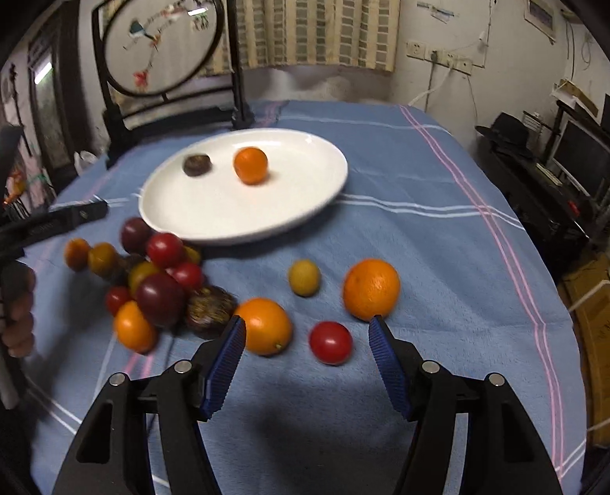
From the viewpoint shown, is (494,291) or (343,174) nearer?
(494,291)

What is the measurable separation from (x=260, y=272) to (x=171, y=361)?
10.5 cm

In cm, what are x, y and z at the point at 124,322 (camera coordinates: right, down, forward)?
(-13.4, 5.4, 13.6)

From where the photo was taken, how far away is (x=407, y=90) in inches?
34.53

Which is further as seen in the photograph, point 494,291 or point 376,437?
point 494,291

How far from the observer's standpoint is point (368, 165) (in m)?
0.33

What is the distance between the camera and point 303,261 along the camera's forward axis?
185mm

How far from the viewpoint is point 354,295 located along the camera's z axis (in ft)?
0.52

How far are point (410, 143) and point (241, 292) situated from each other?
0.39 metres

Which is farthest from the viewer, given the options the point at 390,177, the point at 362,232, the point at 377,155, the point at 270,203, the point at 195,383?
the point at 377,155

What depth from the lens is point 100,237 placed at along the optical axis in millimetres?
244

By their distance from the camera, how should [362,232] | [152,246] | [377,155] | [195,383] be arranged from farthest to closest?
[377,155], [362,232], [152,246], [195,383]

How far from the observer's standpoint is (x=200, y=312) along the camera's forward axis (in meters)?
0.16

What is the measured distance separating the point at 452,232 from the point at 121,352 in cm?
34.2

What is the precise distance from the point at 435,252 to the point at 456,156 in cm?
26.3

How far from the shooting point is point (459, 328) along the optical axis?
0.15 m

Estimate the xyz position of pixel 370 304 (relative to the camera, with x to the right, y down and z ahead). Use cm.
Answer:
(4.3, 3.7, 14.9)

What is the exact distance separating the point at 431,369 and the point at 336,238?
0.560 feet

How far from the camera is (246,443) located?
109mm

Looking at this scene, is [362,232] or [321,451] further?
[362,232]

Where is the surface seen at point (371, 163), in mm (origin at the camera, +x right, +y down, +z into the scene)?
(98, -125, 335)

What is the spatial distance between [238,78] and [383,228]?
1.296 feet

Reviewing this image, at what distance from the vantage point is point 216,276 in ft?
0.65
